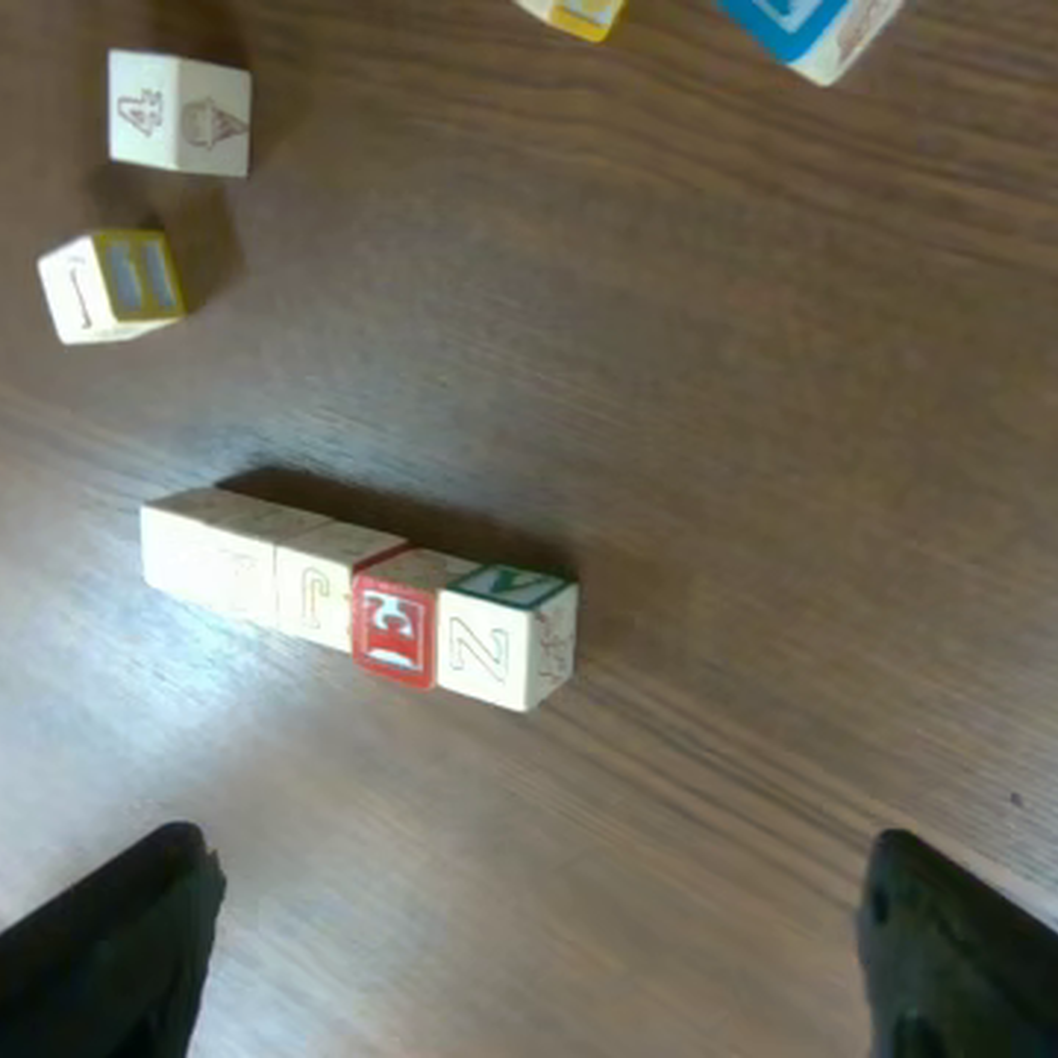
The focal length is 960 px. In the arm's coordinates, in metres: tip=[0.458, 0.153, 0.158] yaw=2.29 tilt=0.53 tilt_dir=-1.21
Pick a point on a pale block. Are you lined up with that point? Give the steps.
Pale block: at (504, 606)
Spot straight below the gripper: (856, 524)
Offset right in the image ≈ -0.084 m
Offset up in the image ≈ -0.028 m
Image right, in the arm's axes = (cos(yaw), sin(yaw)) = (cos(2.29), sin(2.29)) = (-0.659, 0.752)
Image up, in the arm's axes = (-sin(yaw), cos(yaw)) = (-0.752, -0.659)
Move = offset right × image right + offset up × image up = -0.084 × (-0.659, 0.752) + (-0.028) × (-0.752, -0.659) = (0.076, -0.045) m
Goal = tip + move = (0.458, 0.153) + (0.076, -0.045) = (0.534, 0.108) m
Distance to move = √(0.076² + (-0.045)²) = 0.088 m
Lined up (within 0.02 m)? 0.088 ≥ 0.02, so no
